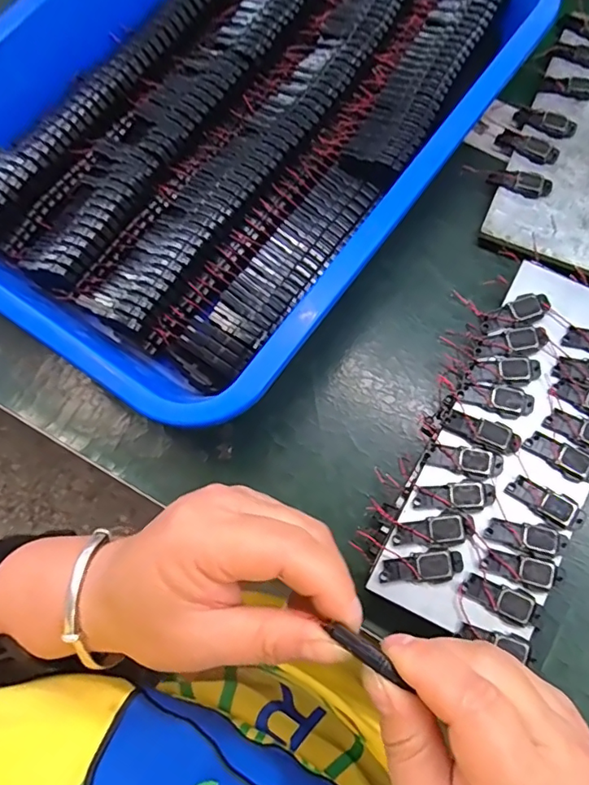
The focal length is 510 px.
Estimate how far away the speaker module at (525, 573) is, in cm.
24.0
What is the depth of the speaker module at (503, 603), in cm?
24.1
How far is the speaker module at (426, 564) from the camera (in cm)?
24.3
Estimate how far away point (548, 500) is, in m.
0.247
